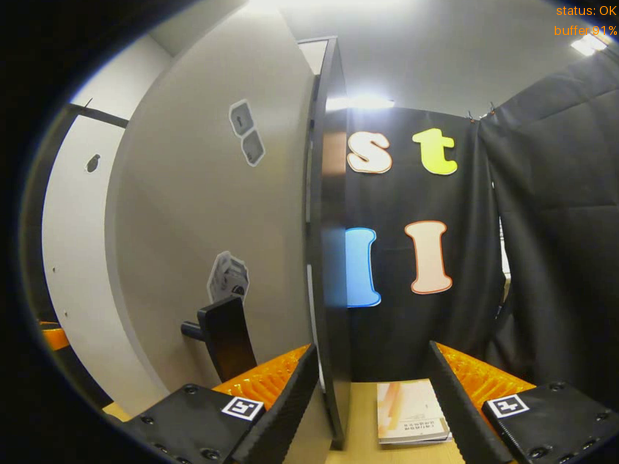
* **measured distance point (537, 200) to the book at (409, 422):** 84.9 cm
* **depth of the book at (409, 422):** 34.6 cm
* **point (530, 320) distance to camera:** 44.0 cm
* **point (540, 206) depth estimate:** 45.1 cm
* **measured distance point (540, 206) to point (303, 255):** 73.9 cm
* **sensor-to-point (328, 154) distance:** 33.2 cm
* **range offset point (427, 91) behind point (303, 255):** 62.5 cm
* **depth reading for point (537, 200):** 46.5 cm
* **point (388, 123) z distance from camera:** 86.4 cm
